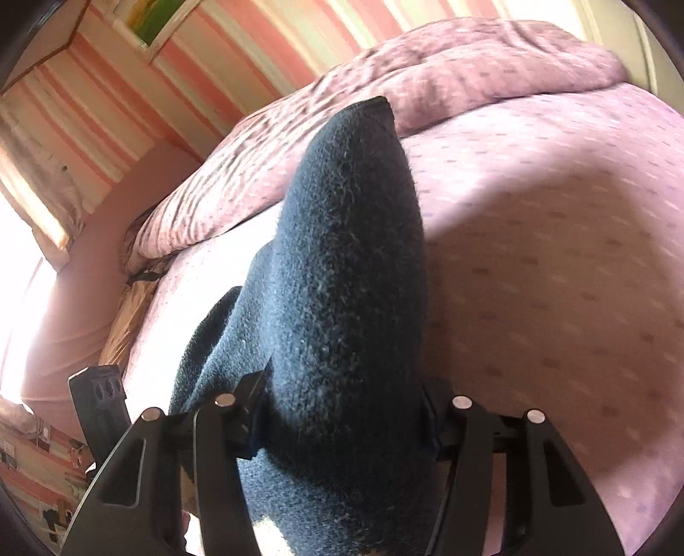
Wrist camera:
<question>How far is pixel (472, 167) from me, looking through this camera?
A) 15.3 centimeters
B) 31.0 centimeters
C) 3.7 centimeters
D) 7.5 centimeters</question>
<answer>B</answer>
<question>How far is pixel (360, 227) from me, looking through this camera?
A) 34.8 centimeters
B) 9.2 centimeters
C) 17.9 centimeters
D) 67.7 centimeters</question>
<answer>B</answer>
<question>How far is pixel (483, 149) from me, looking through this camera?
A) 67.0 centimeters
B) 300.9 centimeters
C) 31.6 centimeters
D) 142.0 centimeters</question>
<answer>C</answer>
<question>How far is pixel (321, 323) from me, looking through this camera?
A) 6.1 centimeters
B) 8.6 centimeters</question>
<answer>B</answer>
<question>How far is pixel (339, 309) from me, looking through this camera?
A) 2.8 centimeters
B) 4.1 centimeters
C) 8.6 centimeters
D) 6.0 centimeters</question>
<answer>C</answer>
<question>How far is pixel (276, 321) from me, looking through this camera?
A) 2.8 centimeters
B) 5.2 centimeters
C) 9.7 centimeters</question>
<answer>C</answer>
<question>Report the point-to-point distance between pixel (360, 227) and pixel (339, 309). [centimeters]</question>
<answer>3.0 centimeters</answer>
